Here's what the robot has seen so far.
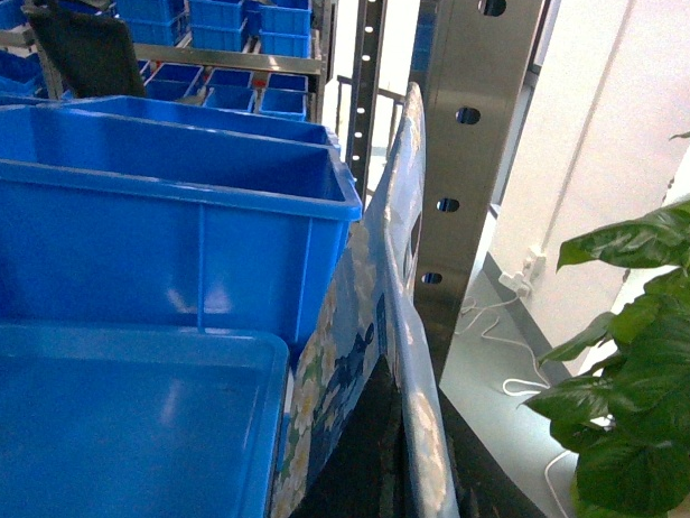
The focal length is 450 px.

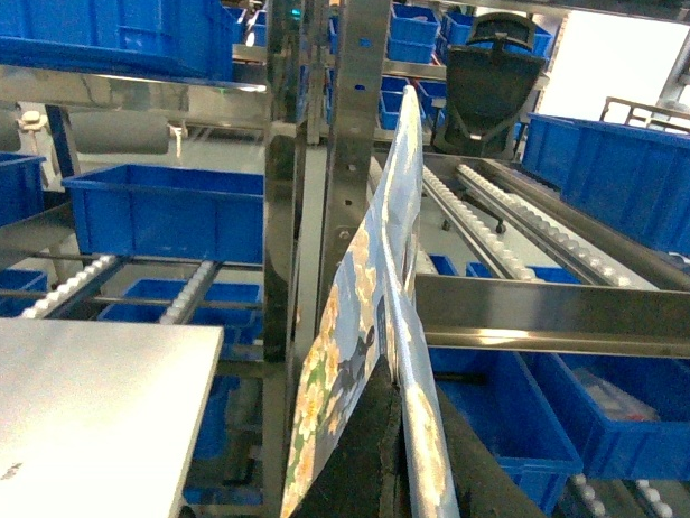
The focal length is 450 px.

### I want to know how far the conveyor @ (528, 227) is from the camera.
908 mm

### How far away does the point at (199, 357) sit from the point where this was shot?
619 mm

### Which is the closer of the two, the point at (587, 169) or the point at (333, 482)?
the point at (333, 482)

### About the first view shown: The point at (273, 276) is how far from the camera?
442 mm

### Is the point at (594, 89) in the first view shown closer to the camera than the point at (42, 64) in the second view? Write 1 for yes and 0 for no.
0

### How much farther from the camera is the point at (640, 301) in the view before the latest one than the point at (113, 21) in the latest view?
396 mm

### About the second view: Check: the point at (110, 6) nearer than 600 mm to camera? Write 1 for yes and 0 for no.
1

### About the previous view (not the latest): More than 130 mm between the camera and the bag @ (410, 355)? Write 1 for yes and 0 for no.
0

